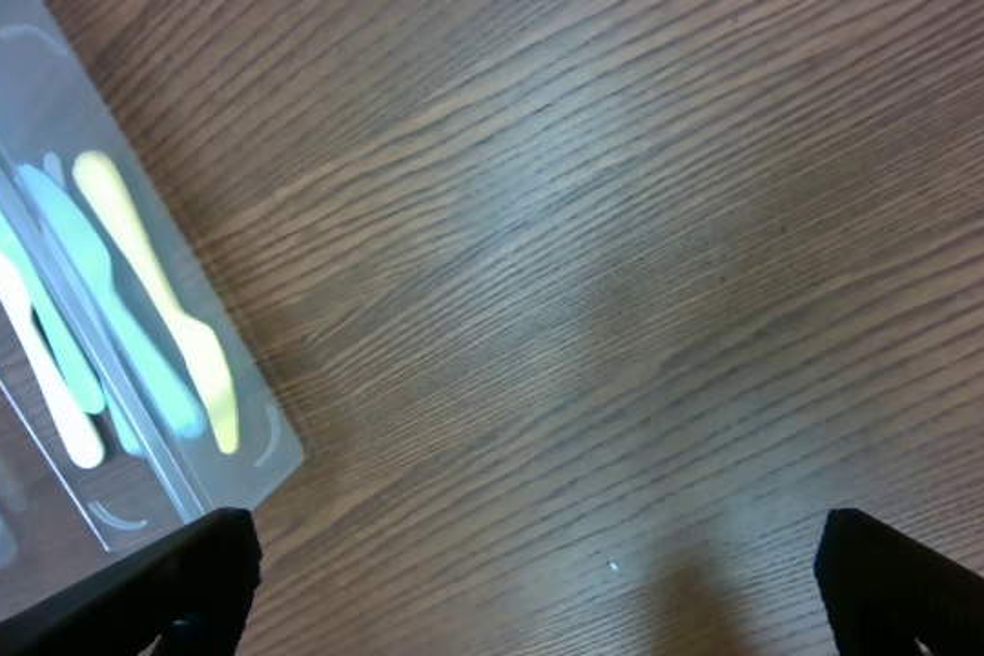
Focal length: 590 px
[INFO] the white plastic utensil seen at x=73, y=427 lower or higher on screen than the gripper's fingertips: higher
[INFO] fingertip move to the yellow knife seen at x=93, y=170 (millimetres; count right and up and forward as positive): (-229, +18, +238)
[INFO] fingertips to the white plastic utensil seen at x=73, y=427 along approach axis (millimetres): 215
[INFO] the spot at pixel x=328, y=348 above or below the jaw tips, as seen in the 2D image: above
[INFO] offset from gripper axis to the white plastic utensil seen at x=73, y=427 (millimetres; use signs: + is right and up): (-269, -127)
